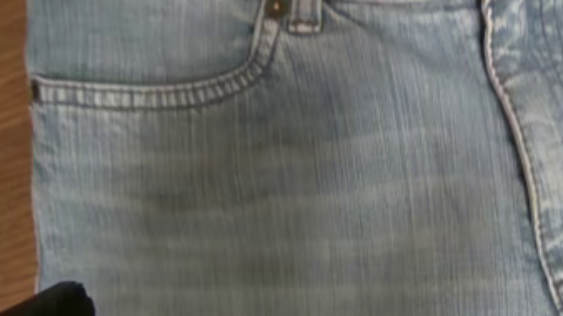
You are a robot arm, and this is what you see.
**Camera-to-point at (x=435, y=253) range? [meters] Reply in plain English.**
The point at (x=435, y=253) is at a depth of 0.241 m.

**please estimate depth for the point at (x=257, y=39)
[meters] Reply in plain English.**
Judging by eye, the point at (x=257, y=39) is 0.239 m from the camera.

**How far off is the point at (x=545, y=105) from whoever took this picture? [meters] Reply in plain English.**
The estimated depth of the point at (x=545, y=105) from the camera is 0.222 m.

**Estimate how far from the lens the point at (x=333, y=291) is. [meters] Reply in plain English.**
Measured from the camera, the point at (x=333, y=291) is 0.250 m away.

